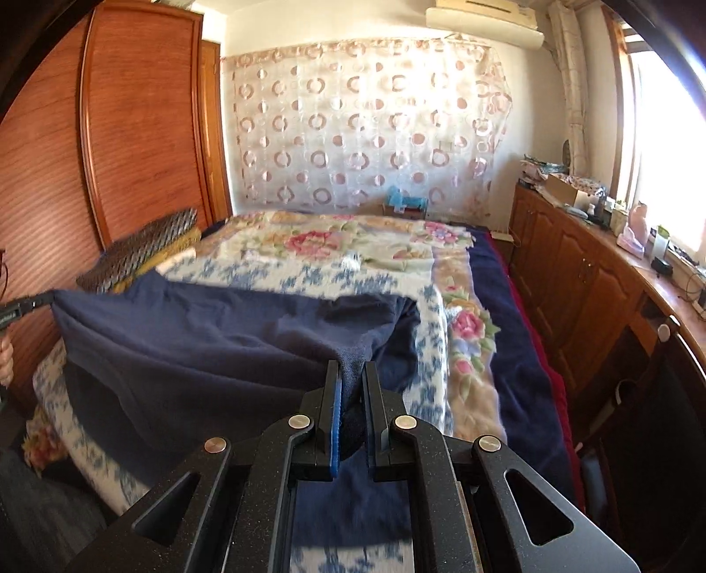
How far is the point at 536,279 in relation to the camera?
146.0cm

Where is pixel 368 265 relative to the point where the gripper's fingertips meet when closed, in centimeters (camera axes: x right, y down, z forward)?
(6.2, -18.5, 95.1)

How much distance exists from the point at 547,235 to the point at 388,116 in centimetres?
132.3

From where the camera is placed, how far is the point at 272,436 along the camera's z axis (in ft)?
0.22

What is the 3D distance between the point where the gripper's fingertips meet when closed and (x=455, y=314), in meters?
0.73

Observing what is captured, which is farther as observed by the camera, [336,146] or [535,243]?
[336,146]

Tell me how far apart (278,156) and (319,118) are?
45.5 centimetres

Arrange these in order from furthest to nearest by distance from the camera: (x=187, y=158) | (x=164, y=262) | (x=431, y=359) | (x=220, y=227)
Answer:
1. (x=220, y=227)
2. (x=187, y=158)
3. (x=164, y=262)
4. (x=431, y=359)

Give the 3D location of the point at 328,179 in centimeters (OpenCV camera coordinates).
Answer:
(-18.3, -95.8, 202.8)

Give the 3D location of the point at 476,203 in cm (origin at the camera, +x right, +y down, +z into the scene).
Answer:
(92.2, -74.6, 185.8)

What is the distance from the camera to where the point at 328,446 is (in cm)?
6.6

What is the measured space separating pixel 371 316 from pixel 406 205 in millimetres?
1814

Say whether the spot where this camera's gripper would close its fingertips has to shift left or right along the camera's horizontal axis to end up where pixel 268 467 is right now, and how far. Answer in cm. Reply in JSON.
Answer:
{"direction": "left", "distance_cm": 2.1}

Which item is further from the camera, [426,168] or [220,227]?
[426,168]

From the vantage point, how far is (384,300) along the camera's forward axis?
0.929ft

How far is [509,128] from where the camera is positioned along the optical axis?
1.48 metres

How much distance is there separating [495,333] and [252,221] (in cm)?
129.8

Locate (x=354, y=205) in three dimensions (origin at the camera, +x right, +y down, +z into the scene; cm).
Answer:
(1.4, -76.2, 210.4)

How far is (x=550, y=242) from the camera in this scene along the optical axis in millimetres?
1304

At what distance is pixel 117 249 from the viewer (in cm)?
41.8

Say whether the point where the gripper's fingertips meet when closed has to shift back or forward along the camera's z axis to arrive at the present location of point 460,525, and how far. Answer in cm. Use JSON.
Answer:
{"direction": "back", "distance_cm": 9.0}

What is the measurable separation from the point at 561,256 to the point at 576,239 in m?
0.16

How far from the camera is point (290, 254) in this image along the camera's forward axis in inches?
45.03

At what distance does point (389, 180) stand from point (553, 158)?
131.9cm

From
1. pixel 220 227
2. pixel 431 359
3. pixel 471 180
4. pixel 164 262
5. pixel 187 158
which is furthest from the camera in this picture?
pixel 471 180

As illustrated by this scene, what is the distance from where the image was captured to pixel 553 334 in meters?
1.22

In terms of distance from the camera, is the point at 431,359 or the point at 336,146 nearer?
the point at 431,359
